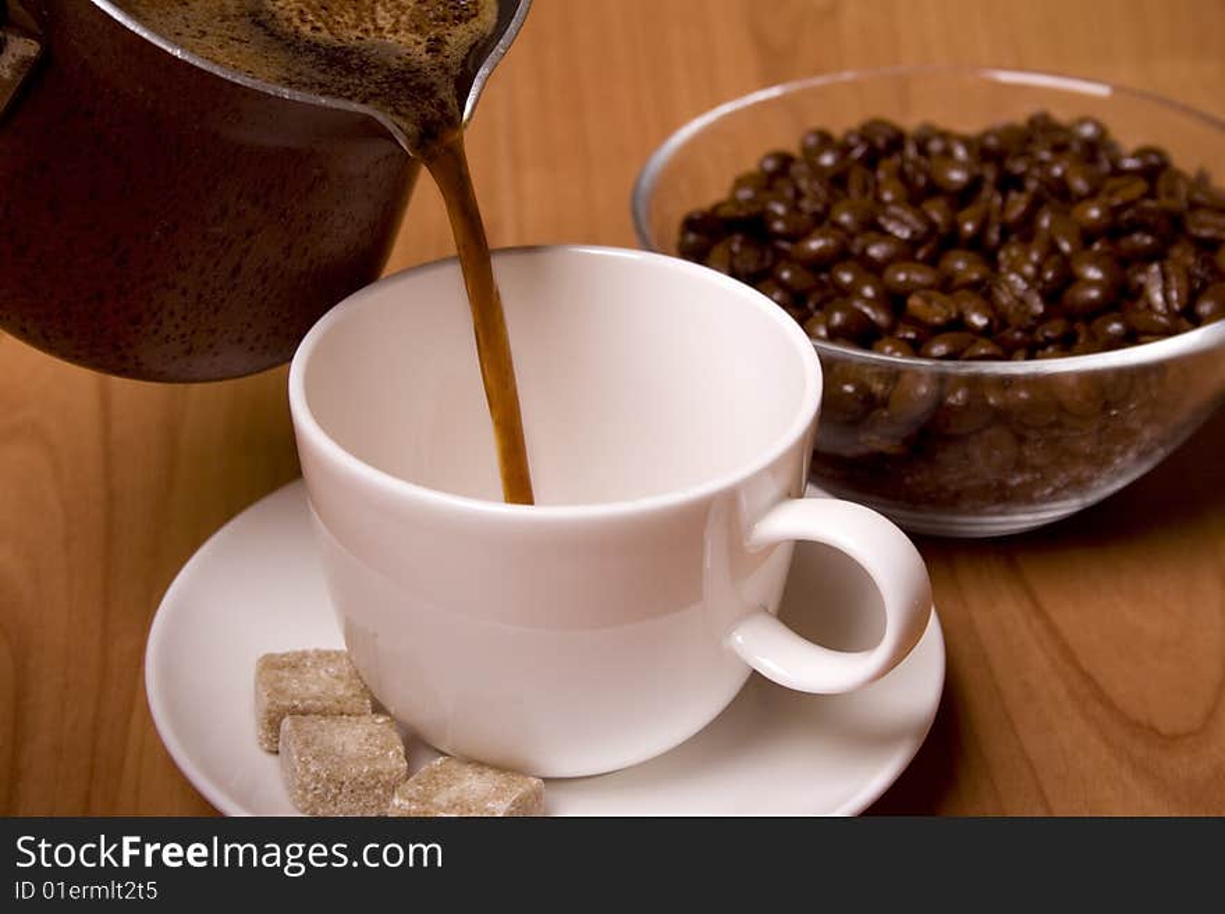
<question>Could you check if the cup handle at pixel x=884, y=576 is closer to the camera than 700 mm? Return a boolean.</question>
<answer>True</answer>
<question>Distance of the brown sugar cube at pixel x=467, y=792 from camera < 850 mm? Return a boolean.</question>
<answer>True</answer>
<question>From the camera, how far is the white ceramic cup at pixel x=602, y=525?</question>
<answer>390 mm.</answer>
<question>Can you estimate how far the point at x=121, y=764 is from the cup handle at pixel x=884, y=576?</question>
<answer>150 mm.</answer>
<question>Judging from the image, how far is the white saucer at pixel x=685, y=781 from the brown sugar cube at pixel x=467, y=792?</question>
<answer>41 mm.</answer>
